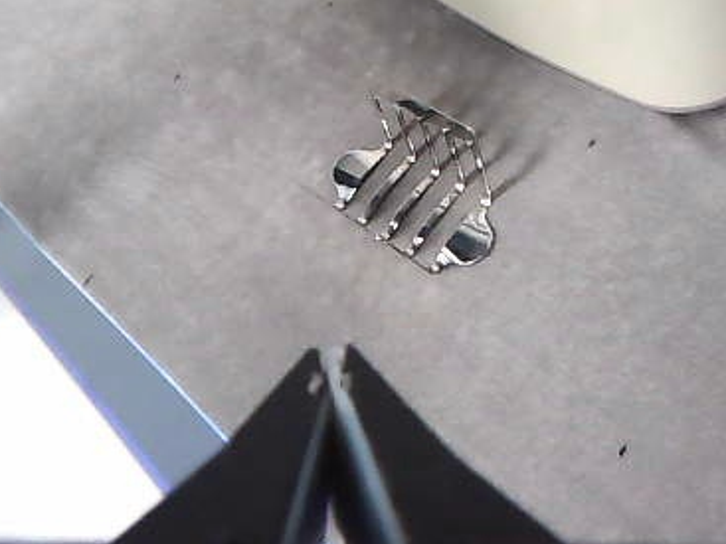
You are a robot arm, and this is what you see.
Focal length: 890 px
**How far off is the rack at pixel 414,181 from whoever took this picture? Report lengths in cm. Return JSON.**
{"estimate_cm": 52.0}

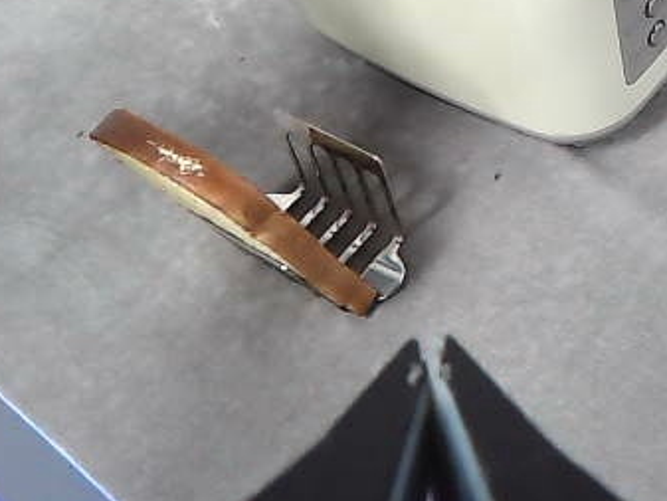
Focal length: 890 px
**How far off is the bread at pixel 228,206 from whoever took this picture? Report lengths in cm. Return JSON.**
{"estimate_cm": 38.0}

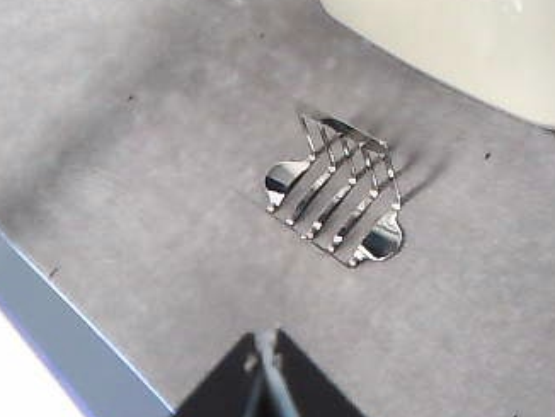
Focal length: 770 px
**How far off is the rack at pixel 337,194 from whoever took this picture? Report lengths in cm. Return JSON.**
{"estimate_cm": 51.9}

